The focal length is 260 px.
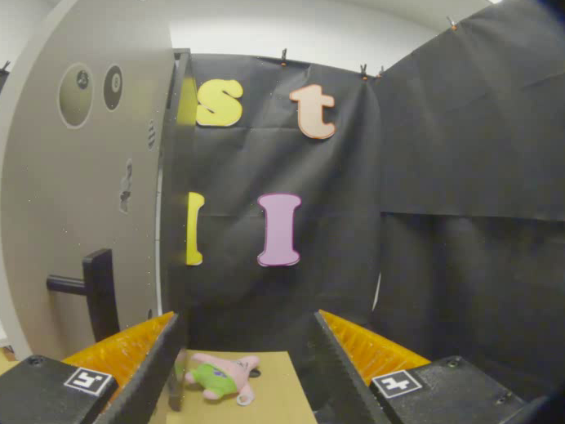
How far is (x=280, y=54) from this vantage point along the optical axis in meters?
0.971

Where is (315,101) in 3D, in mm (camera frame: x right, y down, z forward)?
(146, -502, 963)

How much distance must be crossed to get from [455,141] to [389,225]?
1.482ft

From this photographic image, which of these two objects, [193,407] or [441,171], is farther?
[441,171]

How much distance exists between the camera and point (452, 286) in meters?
0.649

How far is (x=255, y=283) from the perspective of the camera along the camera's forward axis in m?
0.948

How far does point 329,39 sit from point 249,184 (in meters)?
0.944

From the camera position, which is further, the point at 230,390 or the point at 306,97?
the point at 306,97

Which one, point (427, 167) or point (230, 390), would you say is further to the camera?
point (427, 167)

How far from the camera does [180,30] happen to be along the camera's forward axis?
922 millimetres

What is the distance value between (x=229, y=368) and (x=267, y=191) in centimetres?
68.3

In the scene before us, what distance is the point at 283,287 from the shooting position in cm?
96.5

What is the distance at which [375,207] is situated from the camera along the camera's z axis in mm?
983

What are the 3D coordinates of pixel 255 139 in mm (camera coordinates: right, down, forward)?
(-95, -309, 937)

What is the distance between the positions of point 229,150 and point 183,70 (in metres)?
0.529

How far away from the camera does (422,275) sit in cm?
78.5

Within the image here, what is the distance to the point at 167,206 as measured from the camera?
423mm
